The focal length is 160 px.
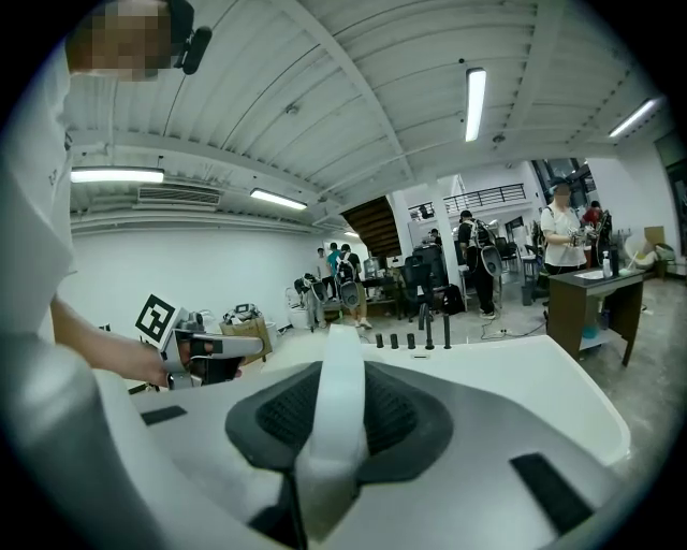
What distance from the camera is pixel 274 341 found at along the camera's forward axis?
2.764 metres

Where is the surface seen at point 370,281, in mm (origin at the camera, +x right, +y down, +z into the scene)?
(501, -12, 3045)

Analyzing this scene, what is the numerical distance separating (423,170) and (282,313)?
4.308 metres

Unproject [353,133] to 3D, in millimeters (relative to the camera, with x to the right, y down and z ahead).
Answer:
(124, -1985, 1722)

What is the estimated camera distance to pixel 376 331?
8.651ft

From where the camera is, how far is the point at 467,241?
200.2cm

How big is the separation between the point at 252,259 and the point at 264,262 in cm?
29.1

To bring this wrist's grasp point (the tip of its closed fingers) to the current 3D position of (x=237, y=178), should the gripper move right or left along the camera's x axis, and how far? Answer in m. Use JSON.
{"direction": "left", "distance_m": 1.635}

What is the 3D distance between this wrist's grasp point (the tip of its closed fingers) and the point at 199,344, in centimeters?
20.3

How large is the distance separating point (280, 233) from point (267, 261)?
0.886 meters

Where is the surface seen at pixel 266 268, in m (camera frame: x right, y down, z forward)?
(-1.759, -0.332, 3.476)

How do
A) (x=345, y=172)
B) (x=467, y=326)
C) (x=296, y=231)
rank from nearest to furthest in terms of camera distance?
(x=467, y=326) → (x=345, y=172) → (x=296, y=231)

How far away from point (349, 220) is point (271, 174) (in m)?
2.665

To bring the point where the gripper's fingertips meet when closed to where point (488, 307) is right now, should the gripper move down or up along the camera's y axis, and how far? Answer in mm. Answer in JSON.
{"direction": "down", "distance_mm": 318}

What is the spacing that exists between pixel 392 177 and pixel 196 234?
390.8 centimetres

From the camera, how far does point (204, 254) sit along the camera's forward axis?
2.378m

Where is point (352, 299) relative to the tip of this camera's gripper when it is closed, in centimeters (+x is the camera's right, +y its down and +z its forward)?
(14.4, 22.1, 256.6)

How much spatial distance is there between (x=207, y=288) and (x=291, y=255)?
2.185m

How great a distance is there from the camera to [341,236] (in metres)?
6.104

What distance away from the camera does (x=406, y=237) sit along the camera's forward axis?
3706 mm

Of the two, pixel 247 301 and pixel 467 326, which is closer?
pixel 467 326

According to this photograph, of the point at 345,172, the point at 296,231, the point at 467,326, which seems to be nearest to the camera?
the point at 467,326

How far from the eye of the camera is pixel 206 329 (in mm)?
2071

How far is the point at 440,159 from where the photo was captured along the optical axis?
240.9 centimetres

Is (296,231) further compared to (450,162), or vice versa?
(296,231)

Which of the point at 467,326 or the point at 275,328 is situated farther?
the point at 275,328

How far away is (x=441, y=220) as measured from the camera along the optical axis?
2.676 metres
